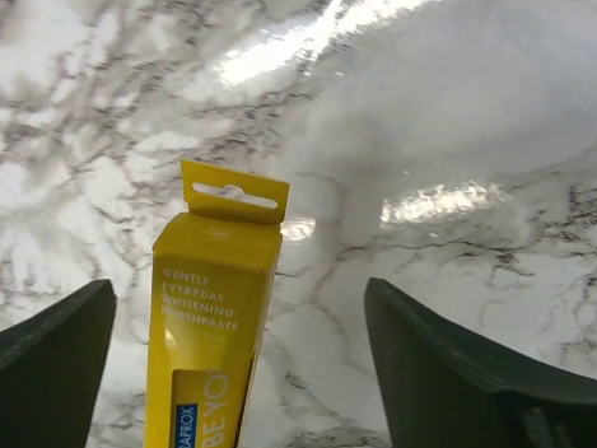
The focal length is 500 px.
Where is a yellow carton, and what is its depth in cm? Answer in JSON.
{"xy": [217, 253], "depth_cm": 15.1}
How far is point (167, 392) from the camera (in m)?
0.17
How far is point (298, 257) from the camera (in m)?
0.25
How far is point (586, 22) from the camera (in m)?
0.15
